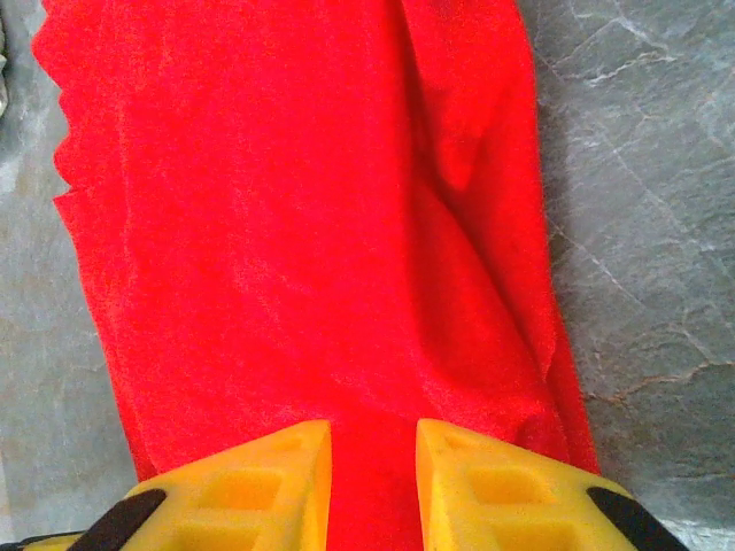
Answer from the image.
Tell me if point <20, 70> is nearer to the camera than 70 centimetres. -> Yes.
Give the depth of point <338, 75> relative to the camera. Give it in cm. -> 12.2 centimetres.
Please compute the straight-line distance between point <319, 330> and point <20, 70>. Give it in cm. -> 36.2 centimetres.
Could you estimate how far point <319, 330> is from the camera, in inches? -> 5.3 inches.
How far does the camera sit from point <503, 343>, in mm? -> 102 millimetres.
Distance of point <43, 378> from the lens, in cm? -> 38.1 centimetres.
